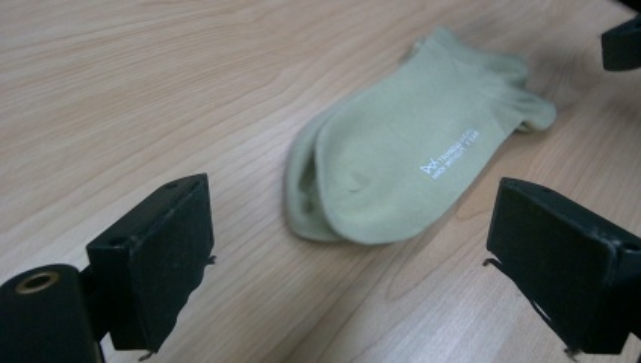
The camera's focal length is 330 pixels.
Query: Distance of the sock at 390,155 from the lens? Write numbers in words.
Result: Seventeen centimetres.
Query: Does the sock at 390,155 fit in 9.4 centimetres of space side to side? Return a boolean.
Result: True
